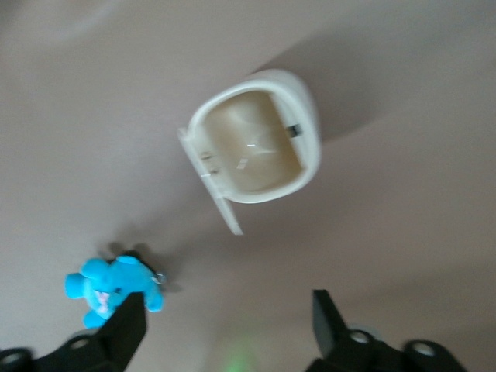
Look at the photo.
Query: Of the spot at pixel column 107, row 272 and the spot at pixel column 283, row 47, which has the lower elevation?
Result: The spot at pixel column 283, row 47.
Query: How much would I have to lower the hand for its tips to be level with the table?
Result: 31.7 centimeters.
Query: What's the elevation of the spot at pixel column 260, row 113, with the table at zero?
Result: 4.8 centimeters.
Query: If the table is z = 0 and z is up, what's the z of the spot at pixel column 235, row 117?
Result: 5.3 centimeters.
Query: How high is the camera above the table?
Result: 42.2 centimeters.
